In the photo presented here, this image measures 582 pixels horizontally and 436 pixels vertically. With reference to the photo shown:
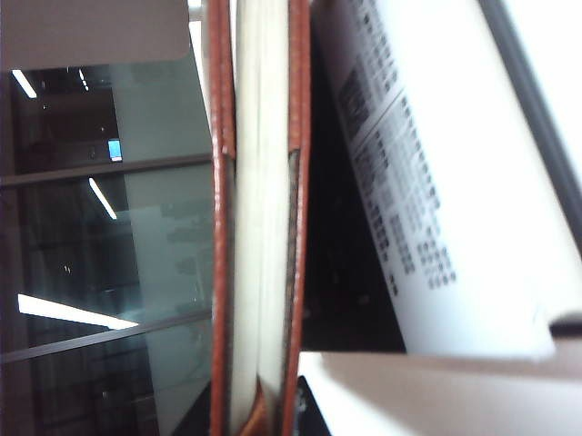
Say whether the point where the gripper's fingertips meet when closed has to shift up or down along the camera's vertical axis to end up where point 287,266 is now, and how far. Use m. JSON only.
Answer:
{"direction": "up", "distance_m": 0.027}

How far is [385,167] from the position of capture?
0.396ft

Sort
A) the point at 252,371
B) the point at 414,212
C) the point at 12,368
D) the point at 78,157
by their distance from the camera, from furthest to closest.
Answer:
the point at 78,157 > the point at 12,368 > the point at 414,212 > the point at 252,371

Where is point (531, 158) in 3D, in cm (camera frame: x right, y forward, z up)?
(5.0, 8.8, 1.2)

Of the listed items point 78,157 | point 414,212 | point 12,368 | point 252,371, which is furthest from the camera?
point 78,157

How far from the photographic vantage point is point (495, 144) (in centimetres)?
8.6

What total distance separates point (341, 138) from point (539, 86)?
6.6 cm

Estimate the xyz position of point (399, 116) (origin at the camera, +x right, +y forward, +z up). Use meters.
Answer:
(0.027, 0.109, 0.026)

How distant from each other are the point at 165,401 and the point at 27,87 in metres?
2.436

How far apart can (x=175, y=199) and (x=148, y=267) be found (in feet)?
1.684

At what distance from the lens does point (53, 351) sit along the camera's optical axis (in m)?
2.672

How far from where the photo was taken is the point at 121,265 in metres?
2.855

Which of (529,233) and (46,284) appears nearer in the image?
(529,233)

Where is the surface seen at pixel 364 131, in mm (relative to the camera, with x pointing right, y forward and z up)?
(21, 129, 27)

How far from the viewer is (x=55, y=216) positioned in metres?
2.878

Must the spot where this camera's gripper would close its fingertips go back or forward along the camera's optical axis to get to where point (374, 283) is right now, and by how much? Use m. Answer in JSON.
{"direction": "forward", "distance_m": 0.045}

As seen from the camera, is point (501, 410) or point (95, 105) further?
point (95, 105)

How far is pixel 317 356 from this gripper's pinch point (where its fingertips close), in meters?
0.238

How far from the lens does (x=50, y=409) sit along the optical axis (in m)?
2.622

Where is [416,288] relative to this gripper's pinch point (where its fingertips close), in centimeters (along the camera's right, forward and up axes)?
(4.2, 2.0, 1.7)

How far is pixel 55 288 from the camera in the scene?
2799mm

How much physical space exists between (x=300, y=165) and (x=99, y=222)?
313.3 centimetres

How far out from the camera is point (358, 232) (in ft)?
0.479

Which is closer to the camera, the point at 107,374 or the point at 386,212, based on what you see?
the point at 386,212

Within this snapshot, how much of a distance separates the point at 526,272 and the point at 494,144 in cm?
2.7

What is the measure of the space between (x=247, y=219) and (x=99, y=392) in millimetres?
3094

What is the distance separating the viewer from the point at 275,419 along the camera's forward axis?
0.261 feet
